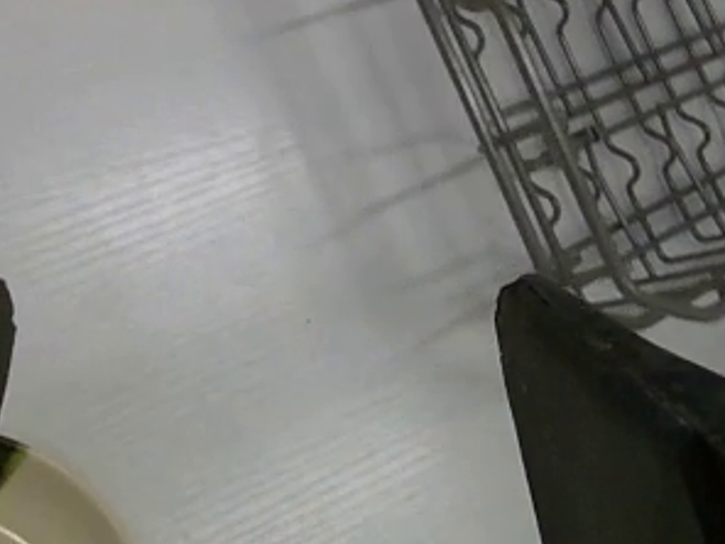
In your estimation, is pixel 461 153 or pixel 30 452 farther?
pixel 461 153

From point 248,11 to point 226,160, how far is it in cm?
6.6

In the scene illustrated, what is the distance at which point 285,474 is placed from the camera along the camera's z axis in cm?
36.5

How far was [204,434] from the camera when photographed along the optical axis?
35.1 centimetres

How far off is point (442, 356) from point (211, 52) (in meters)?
0.157

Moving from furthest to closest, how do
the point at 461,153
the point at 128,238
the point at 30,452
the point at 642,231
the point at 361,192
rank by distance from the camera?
1. the point at 642,231
2. the point at 461,153
3. the point at 361,192
4. the point at 128,238
5. the point at 30,452

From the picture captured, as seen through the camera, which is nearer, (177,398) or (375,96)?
(177,398)

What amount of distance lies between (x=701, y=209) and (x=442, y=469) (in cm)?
20.1

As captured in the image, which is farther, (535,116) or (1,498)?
(535,116)

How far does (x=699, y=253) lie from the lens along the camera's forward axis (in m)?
0.485

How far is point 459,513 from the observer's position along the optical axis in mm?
401

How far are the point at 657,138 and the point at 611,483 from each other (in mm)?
405

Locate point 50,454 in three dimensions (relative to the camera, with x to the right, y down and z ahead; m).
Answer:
(-0.106, 0.061, 0.323)

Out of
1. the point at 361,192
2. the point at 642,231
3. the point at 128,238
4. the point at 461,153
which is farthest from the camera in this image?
the point at 642,231

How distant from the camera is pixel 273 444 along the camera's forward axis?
364mm

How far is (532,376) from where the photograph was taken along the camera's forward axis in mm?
137

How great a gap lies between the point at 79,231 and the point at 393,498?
16.0 centimetres

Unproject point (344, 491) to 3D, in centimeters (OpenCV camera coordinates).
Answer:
(-0.8, 8.3, 37.6)

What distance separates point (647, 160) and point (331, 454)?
0.223m

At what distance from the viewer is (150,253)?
35.0 centimetres

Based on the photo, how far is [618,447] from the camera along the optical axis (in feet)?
0.334

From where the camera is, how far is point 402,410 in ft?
1.297

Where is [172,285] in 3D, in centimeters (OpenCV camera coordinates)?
(-7.1, 0.5, 35.3)
